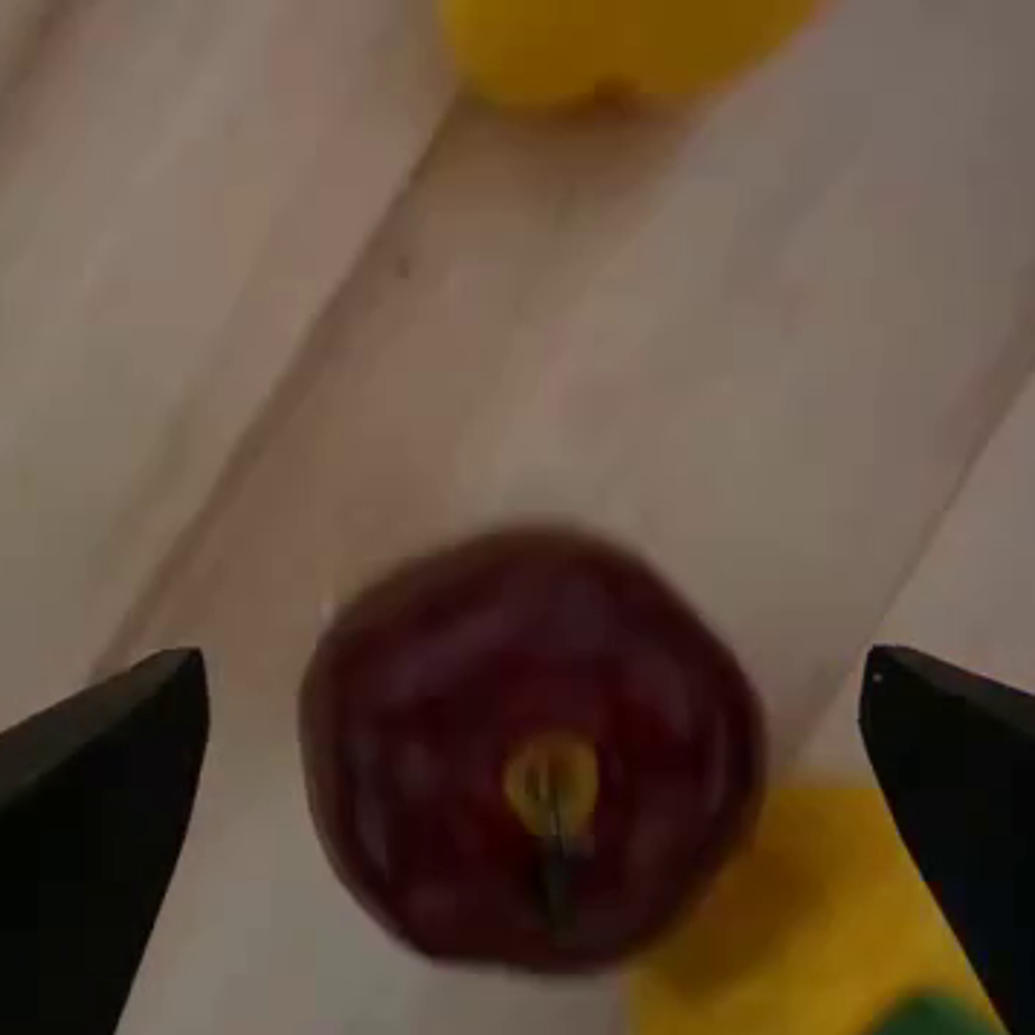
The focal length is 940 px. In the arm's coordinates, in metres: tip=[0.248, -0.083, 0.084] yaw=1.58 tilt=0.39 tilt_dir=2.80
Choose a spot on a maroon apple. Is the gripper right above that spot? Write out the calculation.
Maroon apple: pixel (529, 668)
Where the gripper would land: (496, 657)
Error right in the picture ≈ 0.005 m
Error up in the picture ≈ -0.001 m
Picture right, in the arm's axes = (cos(yaw), sin(yaw)) = (cos(1.58), sin(1.58)) = (-0.009, 1.000)
Picture up, in the arm's axes = (-sin(yaw), cos(yaw)) = (-1.000, -0.009)
Move = error right × picture right + error up × picture up = 0.005 × (-0.009, 1.000) + (-0.001) × (-1.000, -0.009) = (0.001, 0.005) m
Goal = tip + move = (0.248, -0.083) + (0.001, 0.005) = (0.249, -0.078) m
Length of the move = √(0.001² + 0.005²) = 0.005 m
Lined up (within 0.02 m)? 0.005 < 0.02, so yes
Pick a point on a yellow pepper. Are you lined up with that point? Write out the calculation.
Yellow pepper: pixel (549, 53)
Where the gripper would land: (496, 657)
Error right in the picture ≈ 0.012 m
Error up in the picture ≈ 0.103 m
Picture right, in the arm's axes = (cos(yaw), sin(yaw)) = (cos(1.58), sin(1.58)) = (-0.009, 1.000)
Picture up, in the arm's axes = (-sin(yaw), cos(yaw)) = (-1.000, -0.009)
Move = error right × picture right + error up × picture up = 0.012 × (-0.009, 1.000) + 0.103 × (-1.000, -0.009) = (-0.103, 0.011) m
Goal = tip + move = (0.248, -0.083) + (-0.103, 0.011) = (0.145, -0.072) m
Length of the move = √((-0.103)² + 0.011²) = 0.104 m
Lined up (within 0.02 m)? 0.104 ≥ 0.02, so no
